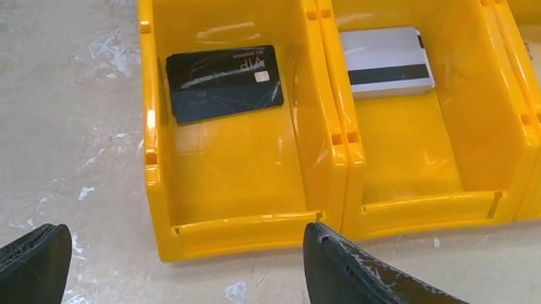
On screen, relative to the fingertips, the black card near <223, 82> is higher.
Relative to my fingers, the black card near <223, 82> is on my right.
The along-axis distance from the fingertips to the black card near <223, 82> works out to 8.4in.
